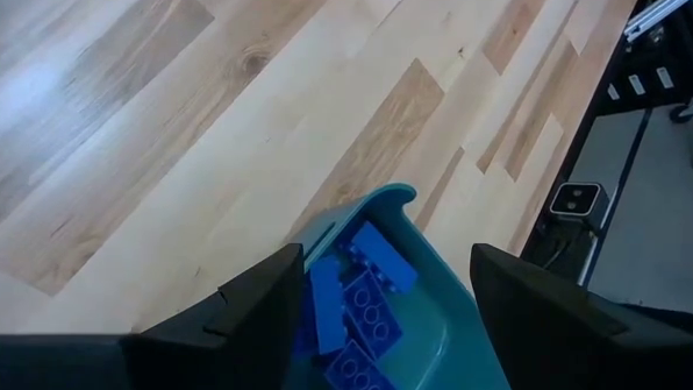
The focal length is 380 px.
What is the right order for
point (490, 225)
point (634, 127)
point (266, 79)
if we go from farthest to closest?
point (634, 127), point (490, 225), point (266, 79)

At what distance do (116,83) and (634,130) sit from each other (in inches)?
107.21

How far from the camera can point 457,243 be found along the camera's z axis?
0.360 m

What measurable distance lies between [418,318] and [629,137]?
2.486 metres

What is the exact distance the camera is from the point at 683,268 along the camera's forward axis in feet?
7.911

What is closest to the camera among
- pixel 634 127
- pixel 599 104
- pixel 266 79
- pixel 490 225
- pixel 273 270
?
pixel 273 270

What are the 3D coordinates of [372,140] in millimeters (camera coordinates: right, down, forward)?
(22, -45, 313)

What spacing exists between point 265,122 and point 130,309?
145 mm

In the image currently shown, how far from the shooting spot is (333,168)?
29.4 centimetres

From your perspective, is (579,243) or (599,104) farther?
(599,104)

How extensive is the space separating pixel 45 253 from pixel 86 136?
6.7cm

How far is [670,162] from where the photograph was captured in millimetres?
2419

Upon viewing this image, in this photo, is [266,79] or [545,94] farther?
[545,94]

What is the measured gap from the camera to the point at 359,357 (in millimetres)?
270

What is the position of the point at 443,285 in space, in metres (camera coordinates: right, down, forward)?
(0.077, 0.072, 0.298)

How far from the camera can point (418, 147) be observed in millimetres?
338

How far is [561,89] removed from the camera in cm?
45.5

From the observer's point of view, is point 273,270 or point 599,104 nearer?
point 273,270

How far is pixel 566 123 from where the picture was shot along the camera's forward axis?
18.10 inches

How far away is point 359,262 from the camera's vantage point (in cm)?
26.9

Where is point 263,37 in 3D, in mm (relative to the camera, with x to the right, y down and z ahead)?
(-59, -112, 267)

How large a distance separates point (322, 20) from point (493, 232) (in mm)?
261

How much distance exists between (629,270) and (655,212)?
0.461 m
